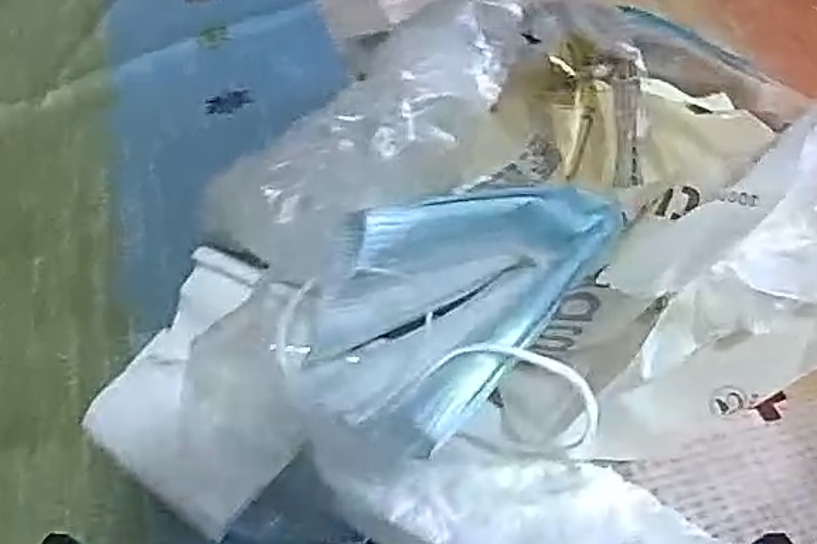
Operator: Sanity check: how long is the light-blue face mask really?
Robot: 88 mm
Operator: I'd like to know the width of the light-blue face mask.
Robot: 53 mm
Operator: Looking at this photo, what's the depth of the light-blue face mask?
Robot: 219 mm
